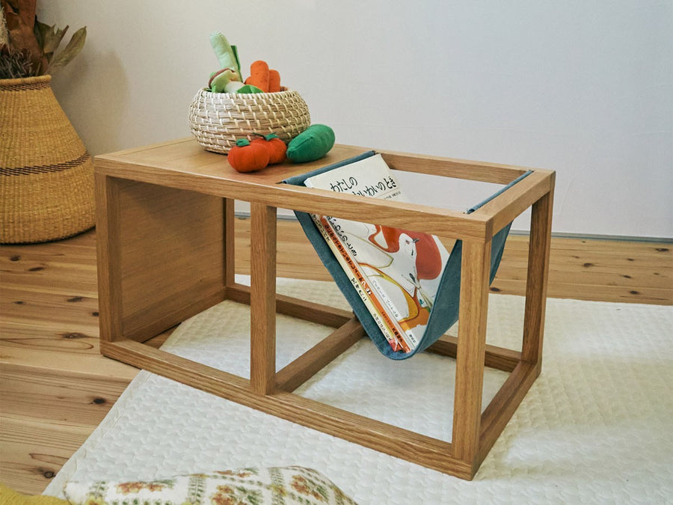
Query: am i right that the spot at pixel [27, 335] is further from camera than the orange plush tomato at [248, 155]
Reply YES or NO.
Result: YES
Query: Is the plush vegetable at [311, 144] nearer than 3 metres to the camera or not? Reply YES or NO.
Result: YES
Query: Please verify whether the lens is less than 3 metres from the woven rattan basket planter at [246, 117]. Reply YES or NO.
Result: YES
Query: distance from camera to the stacked book at [383, 254] in m?
Result: Measured from the camera, the stacked book at [383, 254] is 1.57 metres away.
Query: In this picture, how far from the camera is the spot at pixel [408, 321] in m?
Result: The z-distance from the camera to the spot at pixel [408, 321] is 1.54 metres.
Query: For this image, determine the depth of the spot at pixel [211, 224]. Measure in m.
Result: From the lens, the spot at pixel [211, 224] is about 1.85 metres away.
